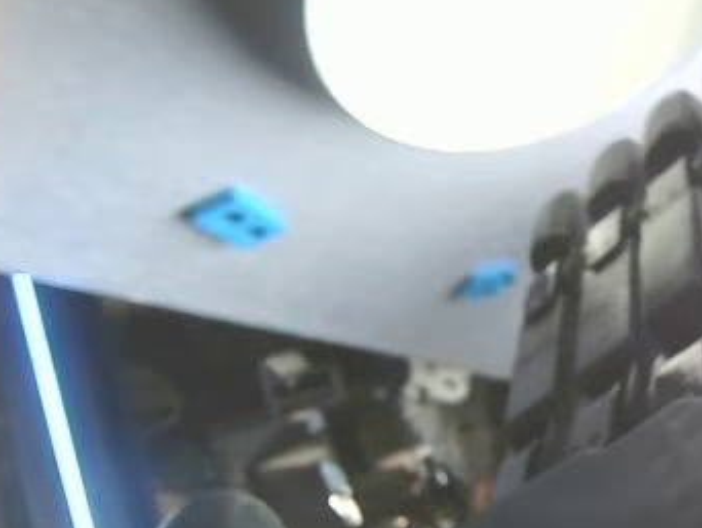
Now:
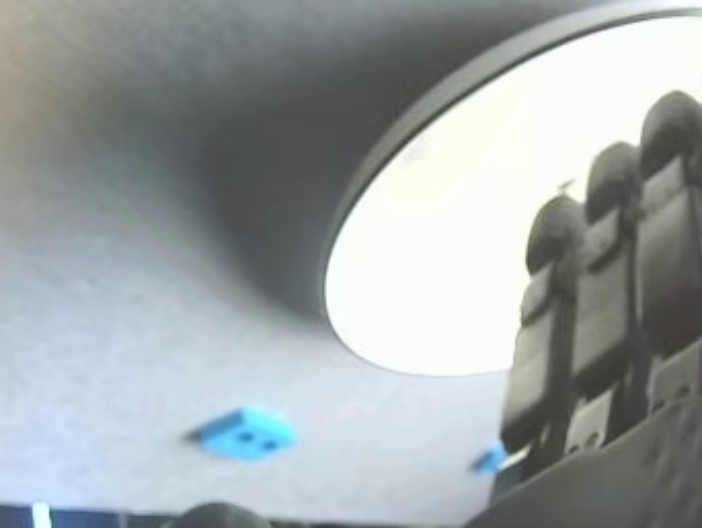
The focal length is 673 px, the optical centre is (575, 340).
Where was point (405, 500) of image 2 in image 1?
[390, 323]
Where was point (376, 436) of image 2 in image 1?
[361, 240]
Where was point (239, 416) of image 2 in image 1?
[228, 193]
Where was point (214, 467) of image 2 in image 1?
[205, 253]
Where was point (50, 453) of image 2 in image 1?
[48, 217]
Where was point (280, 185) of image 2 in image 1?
out of view
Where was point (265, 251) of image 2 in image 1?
out of view
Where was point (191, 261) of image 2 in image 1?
out of view
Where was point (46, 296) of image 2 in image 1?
[39, 22]
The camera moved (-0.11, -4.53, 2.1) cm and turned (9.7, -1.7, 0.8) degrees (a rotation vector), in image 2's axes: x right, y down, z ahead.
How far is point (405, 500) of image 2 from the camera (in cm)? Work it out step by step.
Same point in image 1: (390, 323)
Lens distortion: small
Without the rotation = (390, 323) rotated by (-9.7, 1.7, -0.8) degrees = (410, 440)
Shift in y = 440 − 500 = -60 px
Pixels from centre = 440 − 340 = 100 px
Depth = (focal length × move down − pixels from centre × move ahead) ÷ shift = (673 × (-4.53) − 100 × 2.1) ÷ (-60) = (-3048.69 − 210) ÷ (-60) = -3258.69 ÷ (-60) = 54.3 cm
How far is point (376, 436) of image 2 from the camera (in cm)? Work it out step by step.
Same point in image 1: (361, 240)
Lens distortion: small
Without the rotation = (361, 240) rotated by (-9.7, 1.7, -0.8) degrees = (384, 358)
Shift in y = 358 − 436 = -78 px
Pixels from centre = 358 − 340 = 18 px
Depth = (focal length × move down − pixels from centre × move ahead) ÷ shift = (673 × (-4.53) − 18 × 2.1) ÷ (-78) = (-3048.69 − 37.8) ÷ (-78) = -3086.49 ÷ (-78) = 39.6 cm
